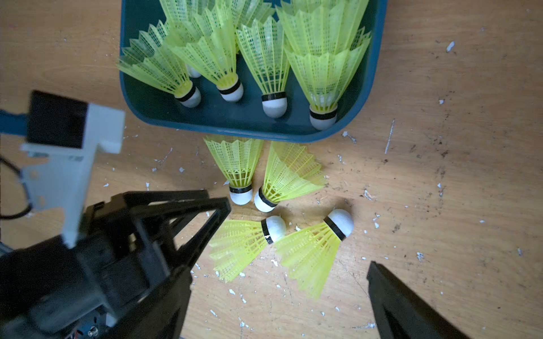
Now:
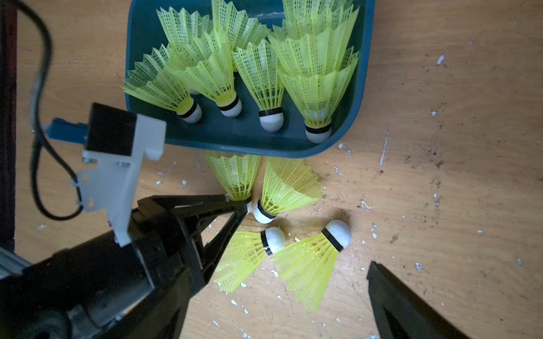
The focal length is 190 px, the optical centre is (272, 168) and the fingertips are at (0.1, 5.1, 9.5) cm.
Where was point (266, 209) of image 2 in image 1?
[267, 197]
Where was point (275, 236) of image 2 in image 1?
[276, 224]
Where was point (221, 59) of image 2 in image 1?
[224, 37]
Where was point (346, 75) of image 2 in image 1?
[358, 56]
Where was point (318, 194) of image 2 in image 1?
[321, 182]
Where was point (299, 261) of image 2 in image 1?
[300, 250]
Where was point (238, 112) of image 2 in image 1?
[239, 97]
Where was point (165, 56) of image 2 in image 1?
[163, 34]
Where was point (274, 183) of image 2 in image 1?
[278, 169]
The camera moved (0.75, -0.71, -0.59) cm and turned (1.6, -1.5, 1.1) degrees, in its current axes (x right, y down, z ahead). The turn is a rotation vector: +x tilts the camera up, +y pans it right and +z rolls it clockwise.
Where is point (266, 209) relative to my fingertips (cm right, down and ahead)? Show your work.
Match in image 1: (267, 197)
Lens distortion: small
Corrected for the turn = (267, 197) rotated by (-1.6, 1.5, -1.1) degrees = (273, 202)
Shift in x = 273 − 266 = 7 px, too small to triangulate
Depth ≈ 20.5 cm
Right of the camera ≈ -0.7 cm
Down from the camera ≈ 4.2 cm
From the fingertips = (right, down, depth) − fingertips = (-0.7, 4.2, 20.5) − (0.1, 5.1, 9.5) = (-0.8, -0.9, 11.0) cm
Between the fingers? no
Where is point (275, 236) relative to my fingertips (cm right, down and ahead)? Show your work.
Match in image 1: (276, 224)
Lens distortion: small
Corrected for the turn = (276, 224) rotated by (-1.6, 1.5, -1.1) degrees = (282, 230)
Shift in x = 282 − 275 = 7 px, too small to triangulate
Depth ≈ 21.0 cm
Right of the camera ≈ 0.3 cm
Down from the camera ≈ 7.0 cm
From the fingertips = (right, down, depth) − fingertips = (0.3, 7.0, 21.0) − (0.1, 5.1, 9.5) = (0.2, 1.9, 11.5) cm
Between the fingers? no
